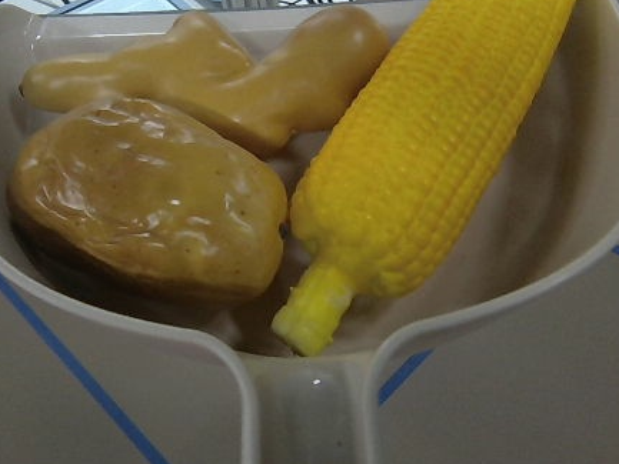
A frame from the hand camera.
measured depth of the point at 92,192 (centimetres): 18.1
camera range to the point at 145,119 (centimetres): 19.1
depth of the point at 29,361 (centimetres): 57.3
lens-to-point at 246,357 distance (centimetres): 14.1
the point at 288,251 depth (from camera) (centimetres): 19.9
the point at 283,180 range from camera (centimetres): 20.7
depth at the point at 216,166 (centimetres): 18.5
